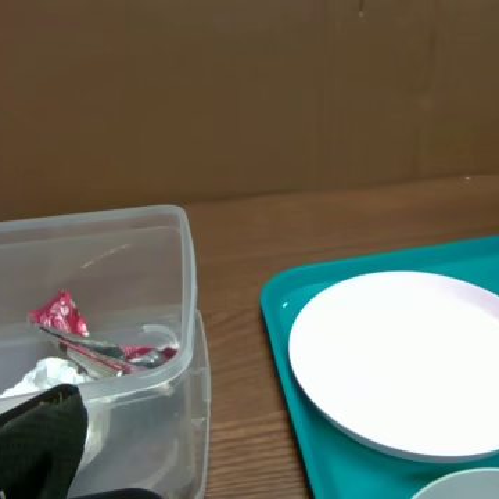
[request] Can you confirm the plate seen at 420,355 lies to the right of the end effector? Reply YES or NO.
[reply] YES
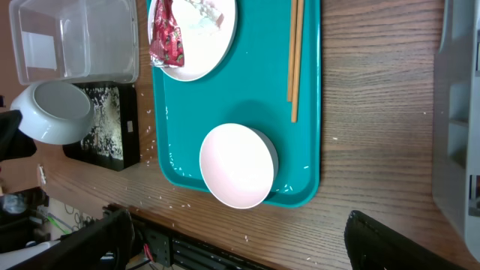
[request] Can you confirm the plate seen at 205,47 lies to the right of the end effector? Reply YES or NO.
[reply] NO
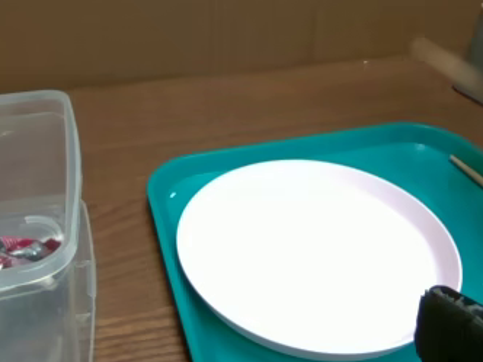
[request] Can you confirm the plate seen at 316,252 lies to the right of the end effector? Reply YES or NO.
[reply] YES
